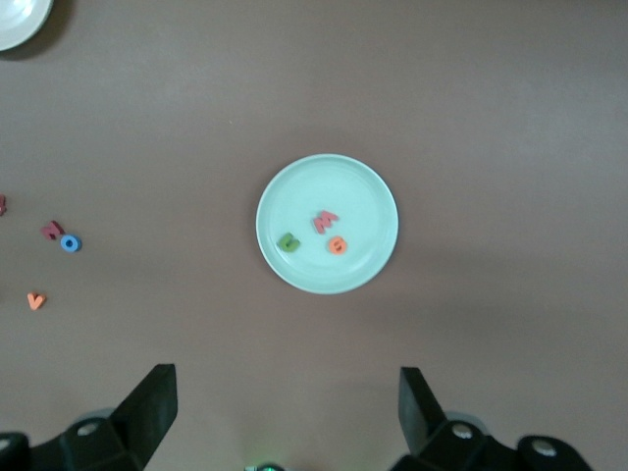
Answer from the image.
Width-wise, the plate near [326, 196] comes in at 19.8 cm.
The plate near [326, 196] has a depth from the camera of 54.2 cm.
